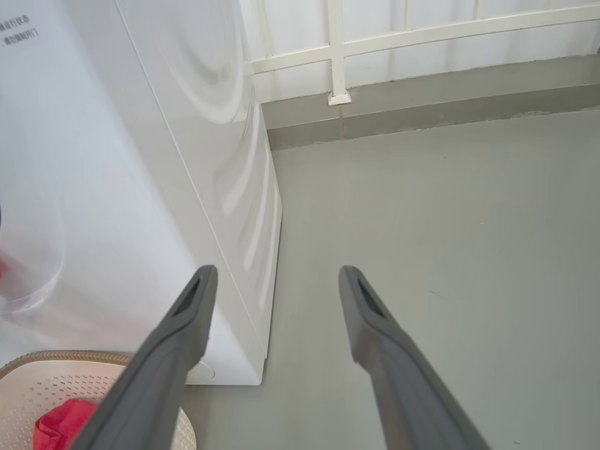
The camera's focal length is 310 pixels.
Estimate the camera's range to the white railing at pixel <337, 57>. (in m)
Approximately 0.879 m

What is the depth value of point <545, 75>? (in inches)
Approximately 36.3 in

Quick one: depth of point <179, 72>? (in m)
Approximately 0.239 m

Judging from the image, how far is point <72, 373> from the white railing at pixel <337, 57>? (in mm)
Approximately 936 mm

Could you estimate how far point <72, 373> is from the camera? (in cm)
Approximately 37.5 cm

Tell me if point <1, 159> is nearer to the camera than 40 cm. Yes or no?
Yes

